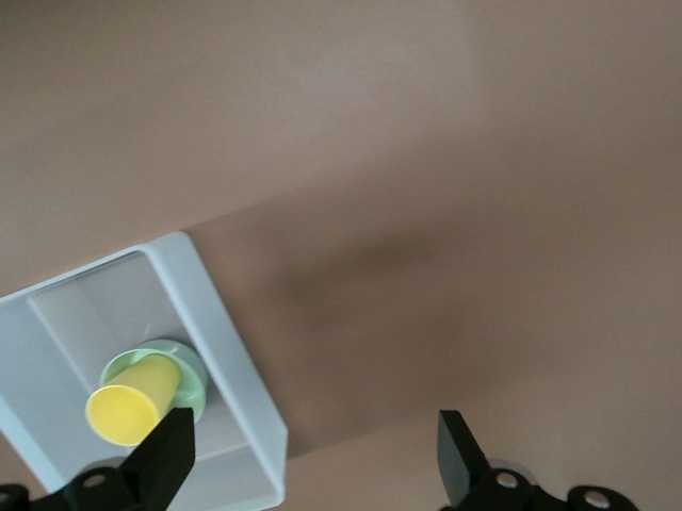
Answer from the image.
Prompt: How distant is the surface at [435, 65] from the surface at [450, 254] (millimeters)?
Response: 202 mm

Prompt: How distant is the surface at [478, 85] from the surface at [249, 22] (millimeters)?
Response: 237 mm

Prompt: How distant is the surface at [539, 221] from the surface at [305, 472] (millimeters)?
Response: 457 mm

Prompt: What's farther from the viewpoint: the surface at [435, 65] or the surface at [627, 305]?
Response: The surface at [627, 305]

